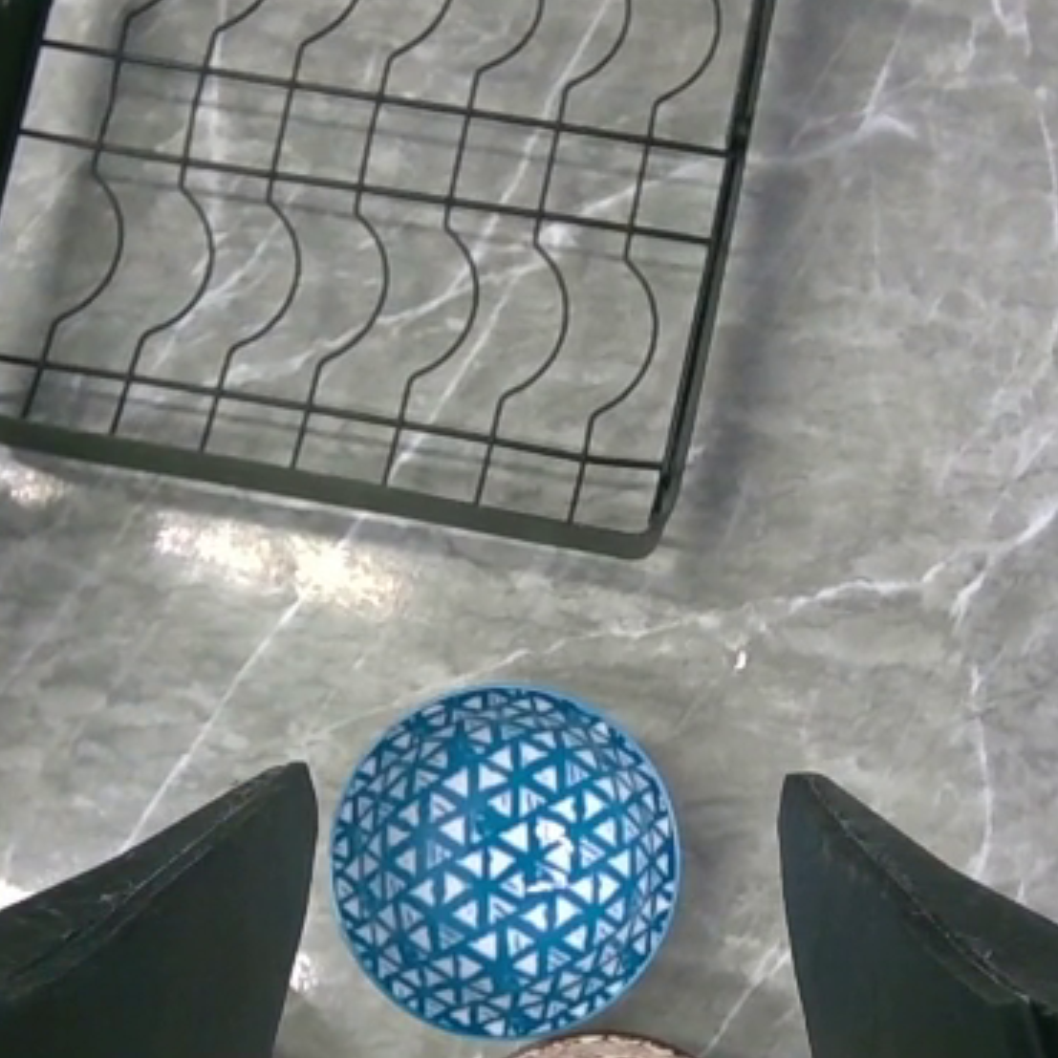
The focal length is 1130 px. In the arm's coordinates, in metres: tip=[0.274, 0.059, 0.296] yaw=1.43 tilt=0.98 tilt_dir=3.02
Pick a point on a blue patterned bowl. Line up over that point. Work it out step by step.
Blue patterned bowl: at (506, 847)
Where the gripper would land: (598, 784)
Offset right in the image: about -0.035 m
Offset up in the image: about -0.023 m
Image right, in the arm's axes = (cos(yaw), sin(yaw)) = (cos(1.43), sin(1.43)) = (0.140, 0.990)
Image up, in the arm's axes = (-sin(yaw), cos(yaw)) = (-0.990, 0.140)
Move = offset right * image right + offset up * image up = -0.035 * (0.140, 0.990) + (-0.023) * (-0.990, 0.140) = (0.018, -0.038) m
New position = tip + move = (0.274, 0.059) + (0.018, -0.038) = (0.292, 0.021) m
Distance to move = sqrt(0.018^2 + (-0.038)^2) = 0.042 m
Lined up before the move (within 0.02 m)? 0.042 >= 0.02, so no
